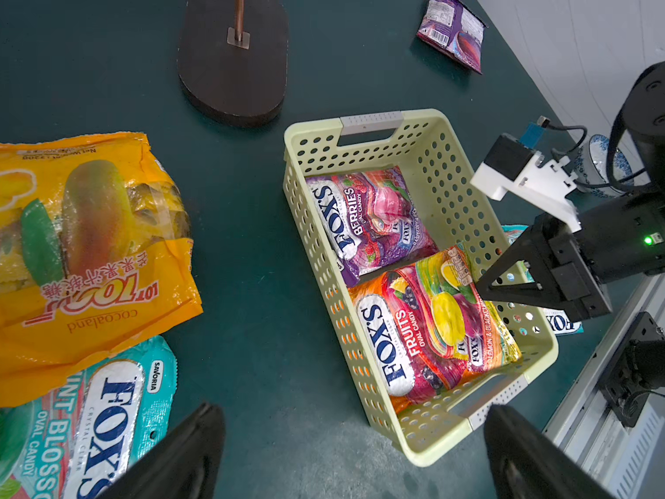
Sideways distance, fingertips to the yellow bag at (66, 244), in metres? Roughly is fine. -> 0.21 metres left
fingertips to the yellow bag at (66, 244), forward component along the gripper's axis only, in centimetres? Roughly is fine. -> About 13 centimetres
